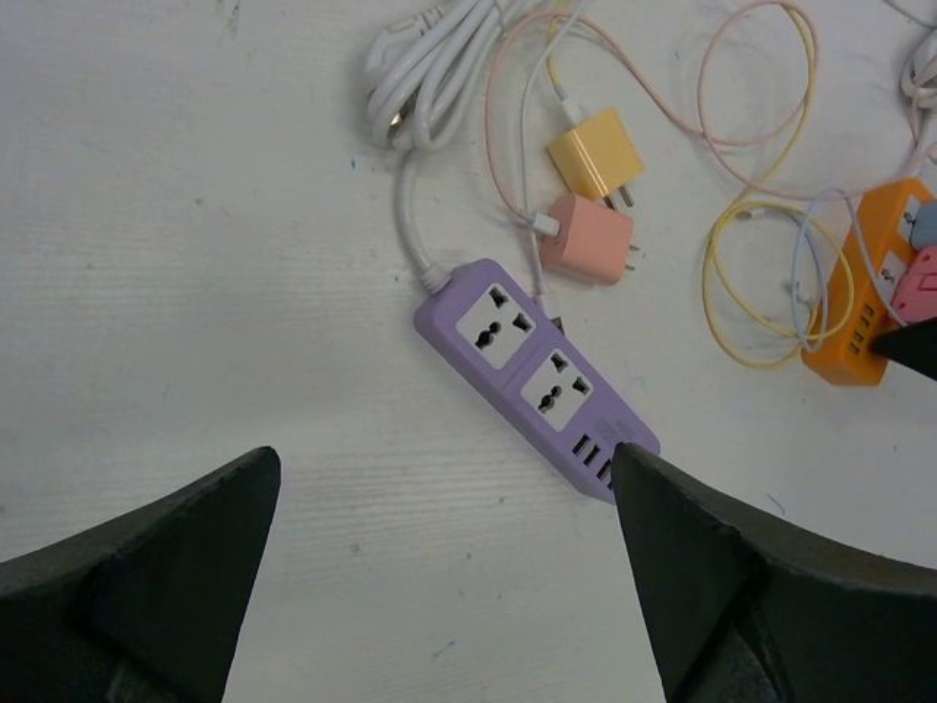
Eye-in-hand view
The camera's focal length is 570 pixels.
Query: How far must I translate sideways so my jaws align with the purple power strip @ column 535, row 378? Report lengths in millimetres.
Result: It's 39 millimetres to the right.
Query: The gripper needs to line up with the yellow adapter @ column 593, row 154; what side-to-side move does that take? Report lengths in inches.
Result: 2.9 inches to the right.
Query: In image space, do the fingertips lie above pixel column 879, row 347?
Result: No.
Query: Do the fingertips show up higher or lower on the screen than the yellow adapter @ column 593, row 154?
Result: The fingertips are lower in the photo.
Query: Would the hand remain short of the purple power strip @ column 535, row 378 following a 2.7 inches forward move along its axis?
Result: yes
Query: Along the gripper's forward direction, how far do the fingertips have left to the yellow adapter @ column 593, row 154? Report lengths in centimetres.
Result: Roughly 21.7 centimetres ahead of the tips.
